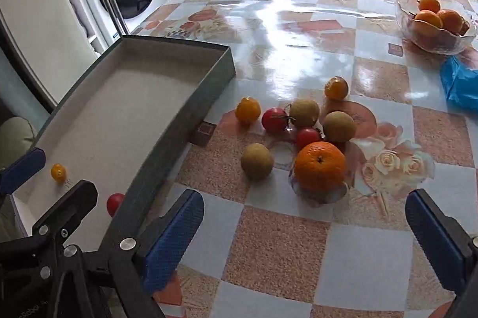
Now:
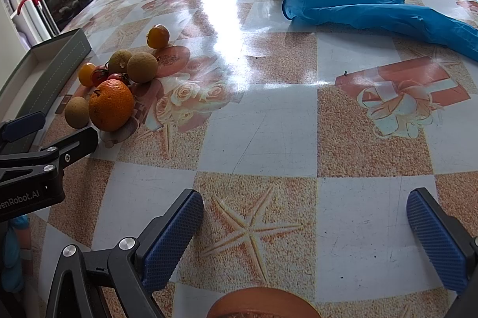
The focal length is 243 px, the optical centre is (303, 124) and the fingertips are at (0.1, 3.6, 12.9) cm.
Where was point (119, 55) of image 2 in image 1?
[308, 106]
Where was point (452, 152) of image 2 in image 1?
out of view
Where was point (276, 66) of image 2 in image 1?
[449, 148]
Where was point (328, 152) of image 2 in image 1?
out of view
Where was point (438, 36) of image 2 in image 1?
out of view
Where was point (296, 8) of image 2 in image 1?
[453, 91]
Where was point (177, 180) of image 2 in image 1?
[403, 239]
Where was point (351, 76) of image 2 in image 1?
out of view
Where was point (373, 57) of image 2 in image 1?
out of view
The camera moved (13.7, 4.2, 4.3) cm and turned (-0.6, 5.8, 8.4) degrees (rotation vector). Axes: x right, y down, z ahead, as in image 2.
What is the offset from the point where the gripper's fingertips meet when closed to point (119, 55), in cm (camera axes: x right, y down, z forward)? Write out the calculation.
Same point in image 1: (308, 106)
Lens distortion: too large to triangulate
Depth ≈ 15.4 cm
Right of the camera ≈ -15.4 cm
Down from the camera ≈ -5.8 cm
From the fingertips = (right, down, depth) - fingertips = (-15.4, -5.8, 15.4) - (0.1, 3.6, 12.9) = (-15.5, -9.4, 2.5) cm
Between the fingers? no
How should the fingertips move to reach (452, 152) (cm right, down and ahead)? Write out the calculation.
Same point in image 1: out of view, so can't triangulate
Depth ≈ 12.6 cm
Right of the camera ≈ 9.0 cm
Down from the camera ≈ 1.7 cm
From the fingertips = (right, down, depth) - fingertips = (9.0, 1.7, 12.6) - (0.1, 3.6, 12.9) = (8.9, -1.9, -0.3) cm
Between the fingers? no
